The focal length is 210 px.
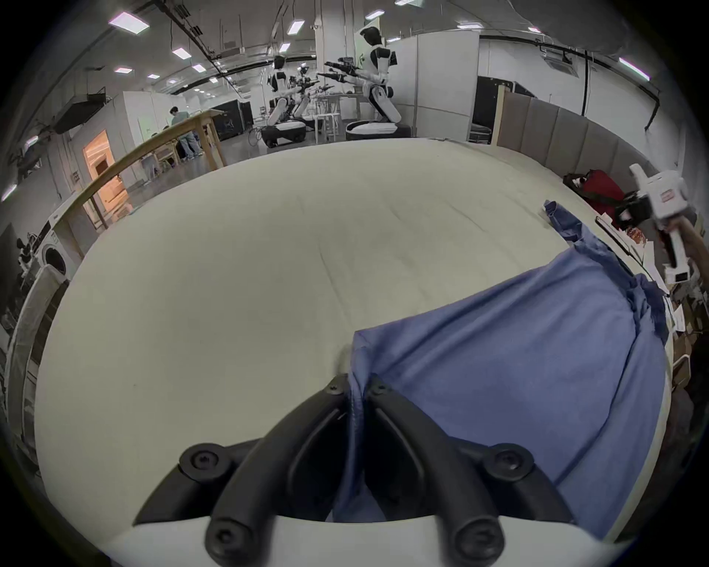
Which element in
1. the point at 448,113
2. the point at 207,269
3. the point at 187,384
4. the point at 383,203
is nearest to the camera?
the point at 187,384

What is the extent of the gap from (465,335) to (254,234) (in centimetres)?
25.9

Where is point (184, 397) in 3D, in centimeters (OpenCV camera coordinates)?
(-13.1, 8.8, 11.1)

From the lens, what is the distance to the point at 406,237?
226mm

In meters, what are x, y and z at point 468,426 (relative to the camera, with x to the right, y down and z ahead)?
(0.080, 0.100, 0.111)

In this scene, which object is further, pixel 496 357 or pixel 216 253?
pixel 216 253

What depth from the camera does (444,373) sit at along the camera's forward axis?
0.455ft

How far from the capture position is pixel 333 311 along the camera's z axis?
0.536ft

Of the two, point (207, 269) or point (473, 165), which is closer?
point (207, 269)

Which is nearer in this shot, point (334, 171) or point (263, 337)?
point (263, 337)

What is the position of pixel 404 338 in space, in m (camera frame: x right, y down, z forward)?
(0.038, 0.041, 0.153)

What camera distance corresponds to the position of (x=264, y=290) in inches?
7.10

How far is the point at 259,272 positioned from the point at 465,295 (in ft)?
0.641

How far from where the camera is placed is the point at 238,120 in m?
4.780

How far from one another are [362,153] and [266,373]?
562 millimetres

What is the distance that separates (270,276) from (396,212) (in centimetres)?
17.6

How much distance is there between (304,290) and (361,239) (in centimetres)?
8.8

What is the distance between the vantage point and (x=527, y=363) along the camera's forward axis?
13.3 cm

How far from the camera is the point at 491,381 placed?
130 millimetres

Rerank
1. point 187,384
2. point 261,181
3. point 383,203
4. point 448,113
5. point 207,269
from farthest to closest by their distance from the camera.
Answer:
point 448,113 → point 261,181 → point 383,203 → point 207,269 → point 187,384

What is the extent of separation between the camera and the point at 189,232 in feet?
0.894

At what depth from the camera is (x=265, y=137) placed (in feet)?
8.177

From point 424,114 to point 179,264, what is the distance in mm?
3370
